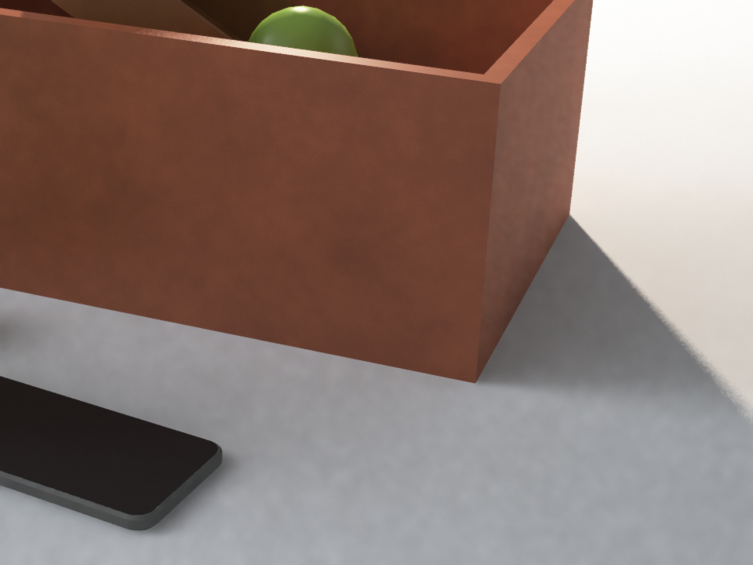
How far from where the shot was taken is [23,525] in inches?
24.08

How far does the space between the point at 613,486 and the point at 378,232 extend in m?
0.182

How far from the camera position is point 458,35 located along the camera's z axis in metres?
0.928

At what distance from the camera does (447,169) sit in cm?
69.8

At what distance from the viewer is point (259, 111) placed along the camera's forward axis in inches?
28.33

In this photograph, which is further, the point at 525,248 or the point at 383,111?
the point at 525,248

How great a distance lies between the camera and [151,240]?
775mm

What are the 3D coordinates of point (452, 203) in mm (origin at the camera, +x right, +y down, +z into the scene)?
(39, -41, 705)

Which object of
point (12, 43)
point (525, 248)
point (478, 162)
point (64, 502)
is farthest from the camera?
point (525, 248)

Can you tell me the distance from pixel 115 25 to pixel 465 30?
0.912 ft

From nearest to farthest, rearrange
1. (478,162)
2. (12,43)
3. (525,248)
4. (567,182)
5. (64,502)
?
(64,502), (478,162), (12,43), (525,248), (567,182)

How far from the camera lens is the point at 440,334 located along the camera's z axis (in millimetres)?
739

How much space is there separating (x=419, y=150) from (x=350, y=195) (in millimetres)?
48

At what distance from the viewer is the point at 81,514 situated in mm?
621

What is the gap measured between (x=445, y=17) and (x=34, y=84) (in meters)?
0.299

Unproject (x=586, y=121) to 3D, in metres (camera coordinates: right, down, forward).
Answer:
(0.178, -0.137, 1.154)

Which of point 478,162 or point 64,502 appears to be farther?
point 478,162

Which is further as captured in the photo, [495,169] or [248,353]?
[248,353]

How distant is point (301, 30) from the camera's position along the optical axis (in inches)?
31.84

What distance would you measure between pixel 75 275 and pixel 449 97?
0.261 meters

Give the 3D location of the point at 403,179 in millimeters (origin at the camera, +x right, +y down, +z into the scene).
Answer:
(14, -54, 708)

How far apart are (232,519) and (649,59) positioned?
0.851m

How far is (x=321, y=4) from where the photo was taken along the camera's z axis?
0.951m
